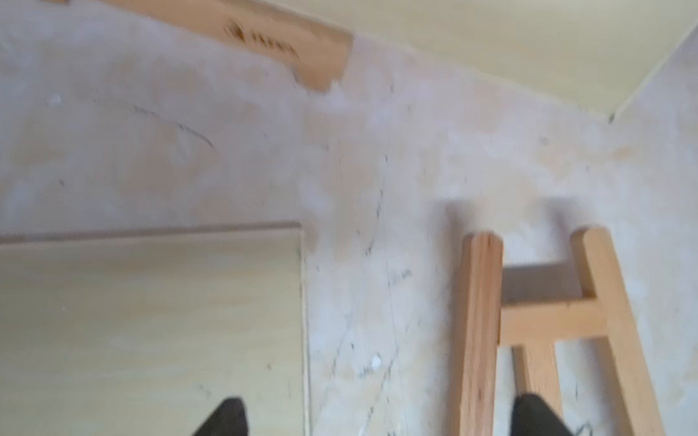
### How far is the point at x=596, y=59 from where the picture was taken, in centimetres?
20.1 cm.

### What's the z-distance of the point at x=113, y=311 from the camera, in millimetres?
230 mm.

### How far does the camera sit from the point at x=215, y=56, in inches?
10.3 in.

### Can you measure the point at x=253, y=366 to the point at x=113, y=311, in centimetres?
7.4 cm.

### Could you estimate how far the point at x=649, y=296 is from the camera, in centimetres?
27.1 cm.

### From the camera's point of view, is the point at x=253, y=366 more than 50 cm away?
No.

